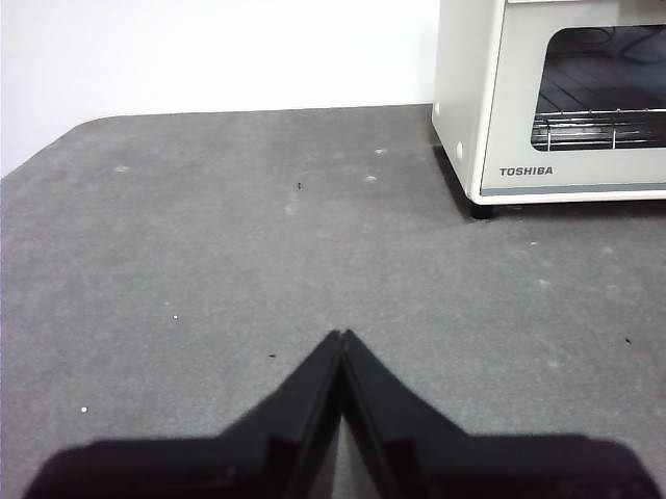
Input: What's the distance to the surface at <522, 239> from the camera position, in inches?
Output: It's about 15.3 inches away.
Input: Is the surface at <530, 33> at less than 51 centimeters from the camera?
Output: yes
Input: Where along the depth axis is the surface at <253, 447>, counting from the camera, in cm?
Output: It's 5.6 centimeters away.
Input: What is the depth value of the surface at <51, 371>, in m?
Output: 0.287 meters.
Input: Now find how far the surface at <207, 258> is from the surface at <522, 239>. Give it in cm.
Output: Estimated: 25.8 centimeters.
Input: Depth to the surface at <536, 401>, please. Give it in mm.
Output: 255 millimeters.
